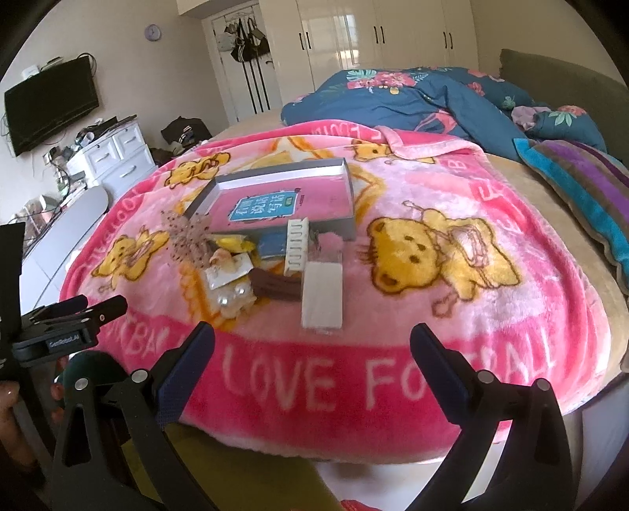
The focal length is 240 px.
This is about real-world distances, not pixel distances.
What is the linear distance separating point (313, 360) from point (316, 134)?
63.8 centimetres

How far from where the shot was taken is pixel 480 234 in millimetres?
287

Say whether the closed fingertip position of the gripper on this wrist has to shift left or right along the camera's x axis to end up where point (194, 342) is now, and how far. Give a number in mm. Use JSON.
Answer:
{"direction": "left", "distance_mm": 50}

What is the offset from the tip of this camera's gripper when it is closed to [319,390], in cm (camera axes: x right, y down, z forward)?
(0.5, 8.3, 6.6)

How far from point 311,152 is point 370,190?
10.03 inches

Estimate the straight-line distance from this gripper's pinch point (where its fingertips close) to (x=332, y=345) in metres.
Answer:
0.105

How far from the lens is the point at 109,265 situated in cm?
38.4

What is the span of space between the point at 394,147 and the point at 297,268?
42.2cm

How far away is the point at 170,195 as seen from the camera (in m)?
0.565

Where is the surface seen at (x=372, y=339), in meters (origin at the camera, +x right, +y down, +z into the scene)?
(0.057, 0.078, 0.219)

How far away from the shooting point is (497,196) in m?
0.331

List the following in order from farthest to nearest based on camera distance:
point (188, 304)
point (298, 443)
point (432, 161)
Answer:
point (432, 161), point (188, 304), point (298, 443)

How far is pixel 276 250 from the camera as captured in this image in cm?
31.4

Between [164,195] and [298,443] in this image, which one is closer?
[298,443]

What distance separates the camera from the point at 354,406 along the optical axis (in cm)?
18.1

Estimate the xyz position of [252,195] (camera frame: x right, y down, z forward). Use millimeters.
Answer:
(-125, -131, 481)

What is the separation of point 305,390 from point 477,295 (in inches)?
8.35

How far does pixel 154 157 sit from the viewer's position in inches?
54.75

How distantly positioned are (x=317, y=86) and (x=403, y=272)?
8.920 feet

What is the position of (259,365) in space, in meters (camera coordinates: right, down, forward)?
(-0.053, 0.107, 0.219)

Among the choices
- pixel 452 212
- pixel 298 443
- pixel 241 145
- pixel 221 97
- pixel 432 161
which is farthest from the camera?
pixel 221 97

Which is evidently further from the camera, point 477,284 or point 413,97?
point 413,97

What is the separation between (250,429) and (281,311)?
0.134 meters

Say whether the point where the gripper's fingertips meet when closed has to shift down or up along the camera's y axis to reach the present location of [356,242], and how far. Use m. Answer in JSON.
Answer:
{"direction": "up", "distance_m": 0.059}

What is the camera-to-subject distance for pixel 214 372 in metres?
0.218

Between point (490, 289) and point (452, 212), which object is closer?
point (490, 289)

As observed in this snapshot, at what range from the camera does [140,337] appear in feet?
0.812
